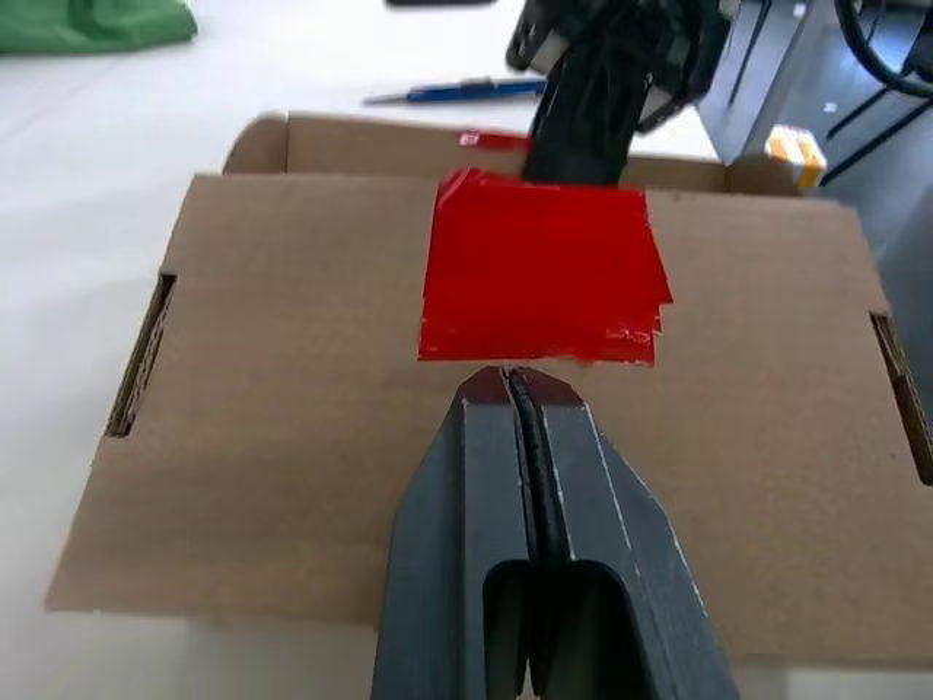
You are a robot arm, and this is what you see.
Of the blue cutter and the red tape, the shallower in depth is the red tape.
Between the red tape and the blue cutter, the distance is twenty-nine centimetres.
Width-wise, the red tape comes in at five centimetres.
